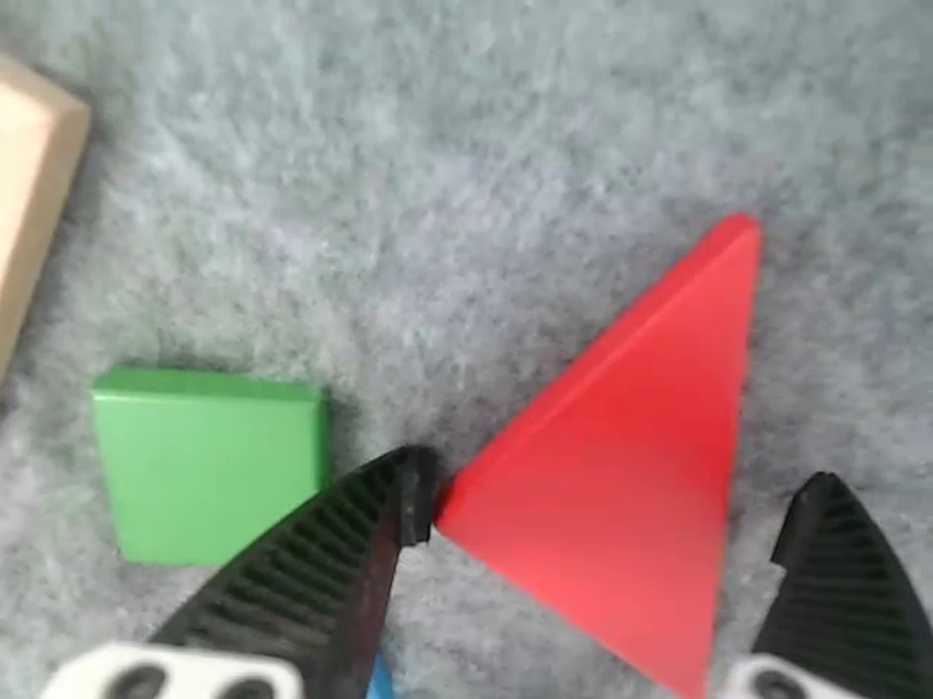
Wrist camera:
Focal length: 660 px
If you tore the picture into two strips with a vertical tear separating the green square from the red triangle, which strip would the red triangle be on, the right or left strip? Right
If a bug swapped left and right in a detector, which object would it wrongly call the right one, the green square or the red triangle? The green square
